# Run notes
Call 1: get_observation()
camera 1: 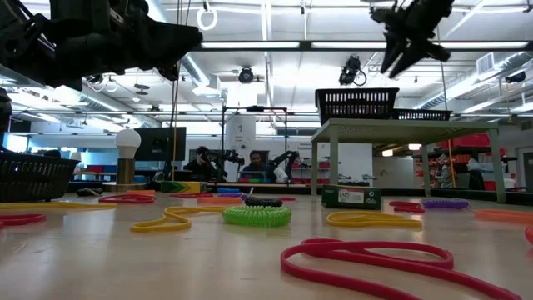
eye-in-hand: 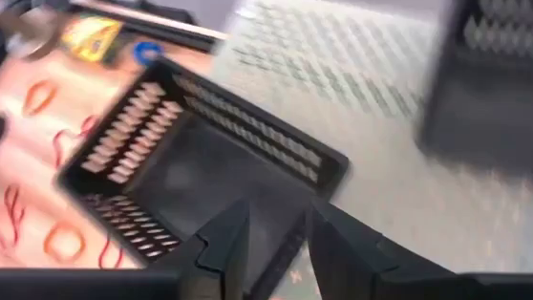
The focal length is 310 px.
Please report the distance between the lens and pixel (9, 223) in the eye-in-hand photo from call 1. 45 centimeters
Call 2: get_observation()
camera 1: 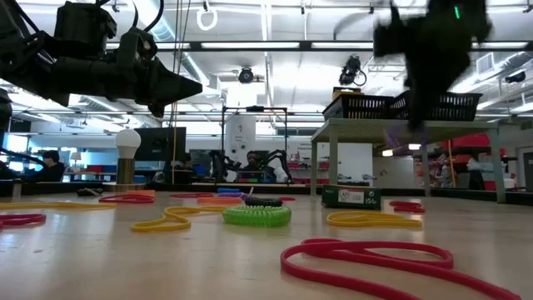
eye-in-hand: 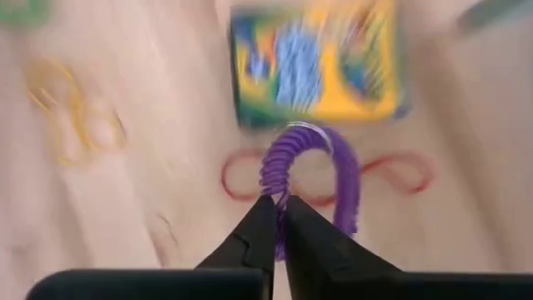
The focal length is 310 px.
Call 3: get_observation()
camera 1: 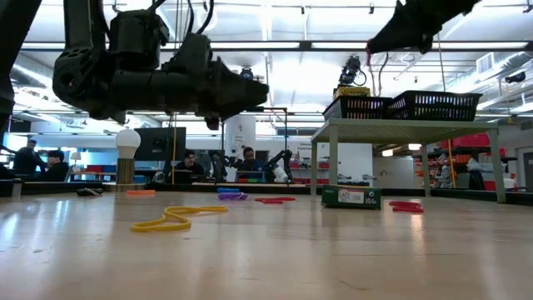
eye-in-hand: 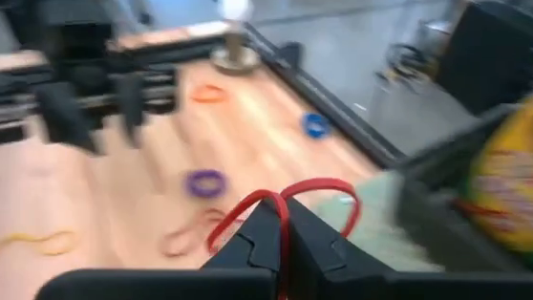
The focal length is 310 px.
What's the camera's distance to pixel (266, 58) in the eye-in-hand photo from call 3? 68 centimeters
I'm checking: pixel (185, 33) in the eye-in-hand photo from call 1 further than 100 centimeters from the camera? no
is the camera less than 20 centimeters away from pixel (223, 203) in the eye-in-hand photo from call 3 no
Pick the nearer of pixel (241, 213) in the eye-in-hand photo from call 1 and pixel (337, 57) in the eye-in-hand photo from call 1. pixel (241, 213) in the eye-in-hand photo from call 1
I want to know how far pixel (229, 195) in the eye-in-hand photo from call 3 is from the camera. 42 centimeters
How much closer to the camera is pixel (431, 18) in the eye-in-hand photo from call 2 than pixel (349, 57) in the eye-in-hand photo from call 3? 245 centimeters
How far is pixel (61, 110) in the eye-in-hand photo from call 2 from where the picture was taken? 20 centimeters
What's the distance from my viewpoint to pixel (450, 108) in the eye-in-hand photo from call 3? 216 centimeters
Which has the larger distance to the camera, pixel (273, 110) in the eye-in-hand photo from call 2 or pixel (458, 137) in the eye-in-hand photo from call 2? pixel (458, 137) in the eye-in-hand photo from call 2
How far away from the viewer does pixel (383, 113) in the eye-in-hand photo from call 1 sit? 22 centimeters
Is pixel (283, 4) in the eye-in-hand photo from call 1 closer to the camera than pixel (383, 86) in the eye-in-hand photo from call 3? yes
